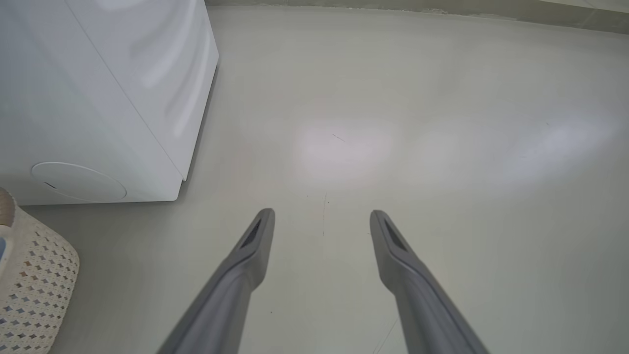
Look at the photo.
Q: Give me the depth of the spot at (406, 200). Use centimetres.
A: ~40.1 centimeters
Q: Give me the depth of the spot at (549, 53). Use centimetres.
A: ~67.9 centimeters
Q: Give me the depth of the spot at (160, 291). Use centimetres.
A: ~31.7 centimeters
